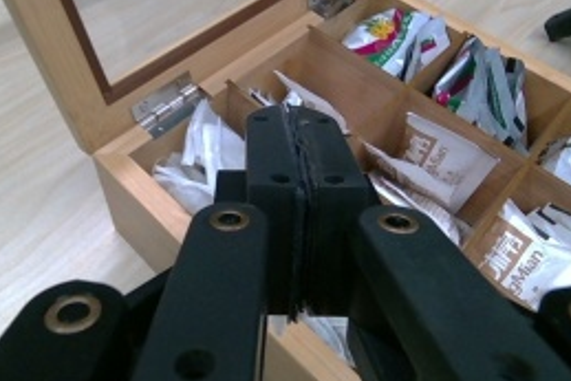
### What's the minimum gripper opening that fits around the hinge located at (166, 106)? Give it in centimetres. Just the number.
1.9

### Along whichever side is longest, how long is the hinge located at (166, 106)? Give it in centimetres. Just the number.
3.7

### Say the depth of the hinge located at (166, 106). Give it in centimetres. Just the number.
24.7

